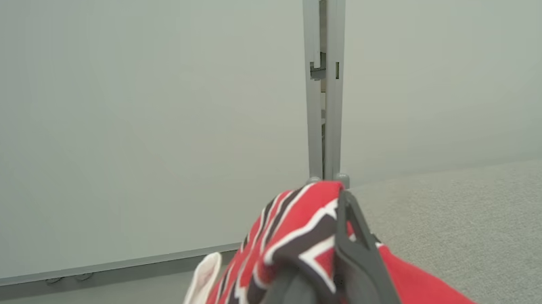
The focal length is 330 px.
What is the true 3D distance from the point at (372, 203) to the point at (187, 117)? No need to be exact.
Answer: 43 centimetres
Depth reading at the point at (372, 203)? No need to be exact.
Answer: 45 centimetres
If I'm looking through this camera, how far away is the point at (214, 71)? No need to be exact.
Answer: 68 centimetres
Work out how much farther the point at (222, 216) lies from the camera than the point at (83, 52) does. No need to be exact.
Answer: 15 centimetres
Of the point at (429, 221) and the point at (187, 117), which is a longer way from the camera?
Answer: The point at (187, 117)
